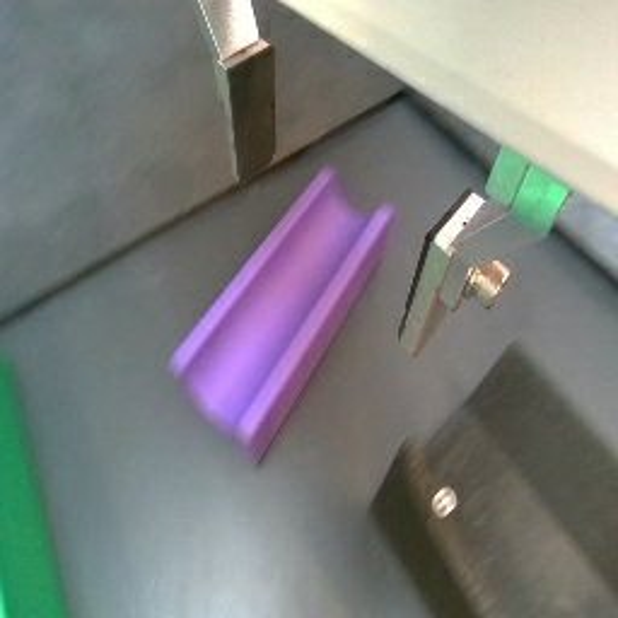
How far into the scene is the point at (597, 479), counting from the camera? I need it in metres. 0.19m
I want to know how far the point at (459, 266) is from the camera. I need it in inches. 4in
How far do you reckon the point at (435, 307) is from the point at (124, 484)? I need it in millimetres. 184mm
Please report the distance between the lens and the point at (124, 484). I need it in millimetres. 211mm
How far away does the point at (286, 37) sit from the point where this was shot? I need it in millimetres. 311mm
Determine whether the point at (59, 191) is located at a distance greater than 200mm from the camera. Yes
